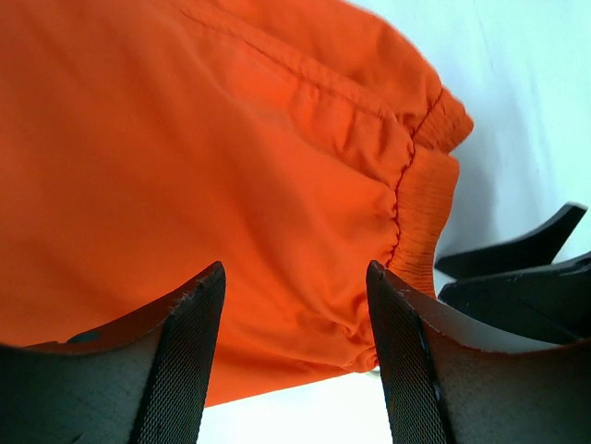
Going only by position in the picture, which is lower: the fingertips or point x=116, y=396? In the picture, point x=116, y=396 appears lower than the fingertips.
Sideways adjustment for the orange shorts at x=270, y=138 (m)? Roughly 0.014 m left.
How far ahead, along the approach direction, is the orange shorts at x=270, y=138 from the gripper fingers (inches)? 3.8 in more.
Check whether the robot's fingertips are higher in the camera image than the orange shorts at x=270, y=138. No.
